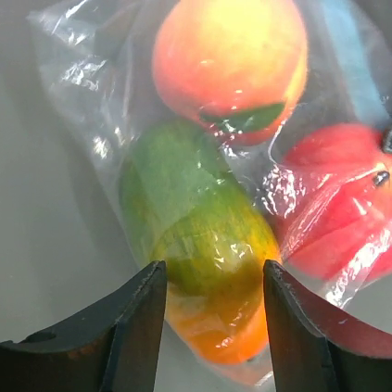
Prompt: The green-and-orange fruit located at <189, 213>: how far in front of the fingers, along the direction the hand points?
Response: 1.6 centimeters

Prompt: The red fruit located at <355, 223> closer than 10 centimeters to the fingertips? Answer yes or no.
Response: yes

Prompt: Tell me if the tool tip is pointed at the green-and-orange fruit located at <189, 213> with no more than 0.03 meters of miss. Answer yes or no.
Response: yes

